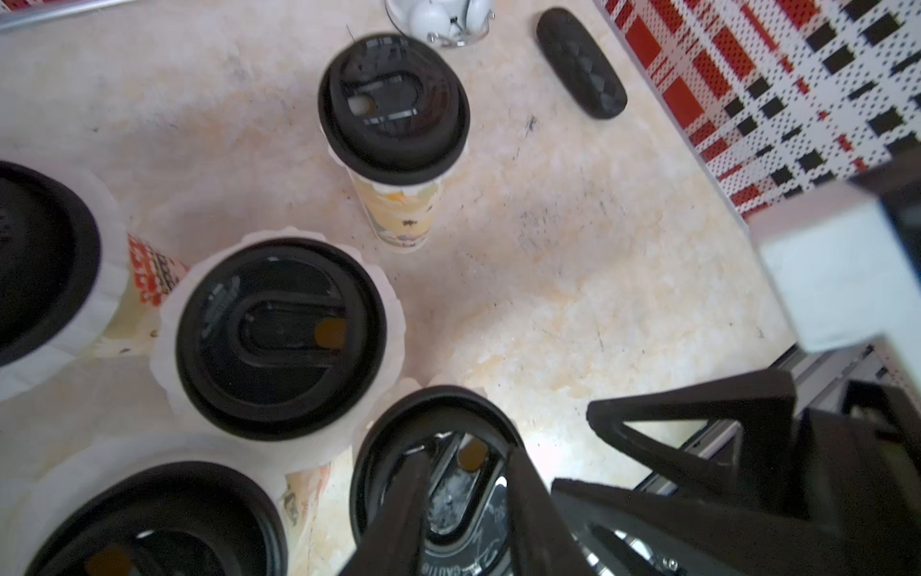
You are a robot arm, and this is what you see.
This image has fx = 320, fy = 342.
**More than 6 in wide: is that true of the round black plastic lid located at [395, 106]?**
No

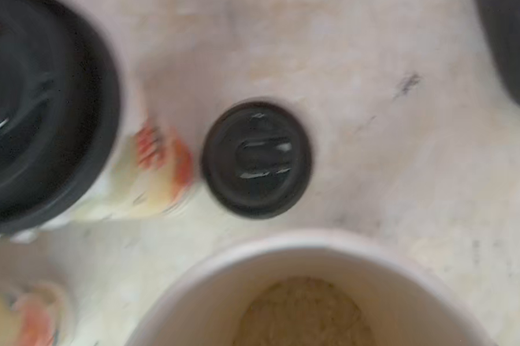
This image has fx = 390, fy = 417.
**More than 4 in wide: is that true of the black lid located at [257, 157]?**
No

